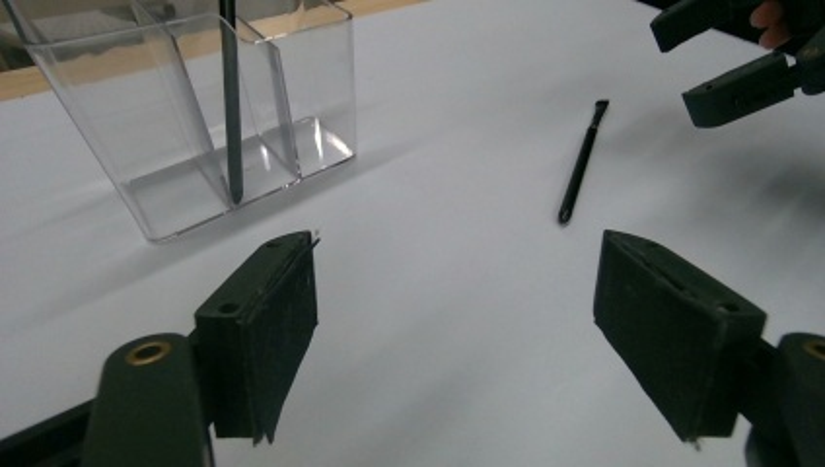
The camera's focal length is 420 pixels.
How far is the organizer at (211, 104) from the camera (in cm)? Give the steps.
True size ≈ 13.0 cm
Edges: (74, 120), (355, 120)
Size in the image = 355 - 74 = 281 px
Distance from the camera = focal length · true size / size in the image = 420 · 13.0 / 281 = 19.4 cm
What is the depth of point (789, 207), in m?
0.258
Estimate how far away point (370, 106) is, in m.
0.310
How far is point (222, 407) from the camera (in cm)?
6.9
